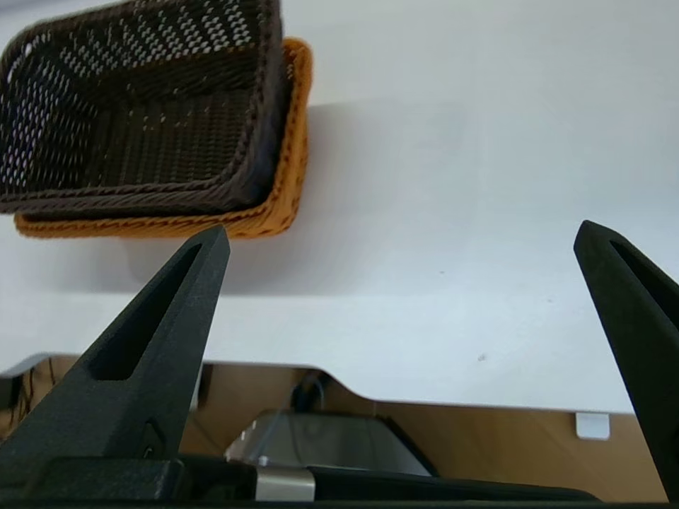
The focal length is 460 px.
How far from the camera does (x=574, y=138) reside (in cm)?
38.9

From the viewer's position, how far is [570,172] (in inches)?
14.93

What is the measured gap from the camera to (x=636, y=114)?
0.389 m

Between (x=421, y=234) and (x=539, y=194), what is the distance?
0.335ft

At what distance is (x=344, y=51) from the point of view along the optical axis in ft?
1.511

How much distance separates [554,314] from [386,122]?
21.8cm

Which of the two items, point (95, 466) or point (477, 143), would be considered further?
point (477, 143)

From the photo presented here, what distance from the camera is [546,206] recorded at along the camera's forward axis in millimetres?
371

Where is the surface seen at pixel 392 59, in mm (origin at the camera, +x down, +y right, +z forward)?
(-190, 52, 447)

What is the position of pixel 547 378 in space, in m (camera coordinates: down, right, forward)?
(0.089, 0.149, 0.325)

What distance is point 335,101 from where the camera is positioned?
438 mm

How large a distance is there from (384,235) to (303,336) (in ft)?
0.347

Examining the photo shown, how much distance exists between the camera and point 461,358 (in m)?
0.340

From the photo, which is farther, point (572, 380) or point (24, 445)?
point (572, 380)

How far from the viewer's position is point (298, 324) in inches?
14.54

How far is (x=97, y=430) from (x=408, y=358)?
29.7 cm

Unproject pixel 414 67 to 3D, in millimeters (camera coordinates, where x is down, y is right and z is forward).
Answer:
(-179, 72, 440)

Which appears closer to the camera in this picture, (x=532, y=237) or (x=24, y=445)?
(x=24, y=445)

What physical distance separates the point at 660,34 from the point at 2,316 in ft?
2.342

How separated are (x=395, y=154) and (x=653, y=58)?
0.815ft

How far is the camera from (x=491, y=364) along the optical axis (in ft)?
1.100
